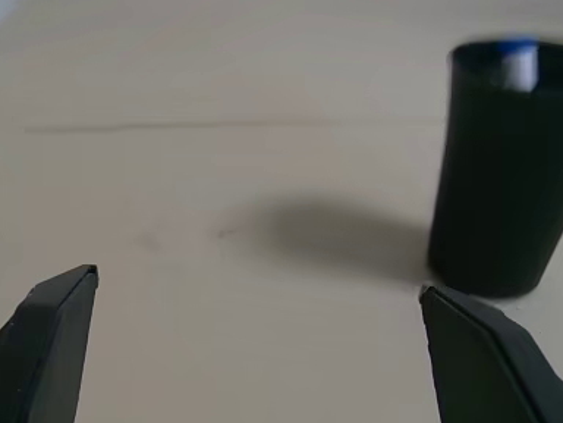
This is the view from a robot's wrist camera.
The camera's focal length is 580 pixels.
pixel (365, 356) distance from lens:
0.291m
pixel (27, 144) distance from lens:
0.468m
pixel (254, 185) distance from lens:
0.433m
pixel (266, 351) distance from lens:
0.289m
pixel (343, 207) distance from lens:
0.413m
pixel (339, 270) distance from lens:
0.350m
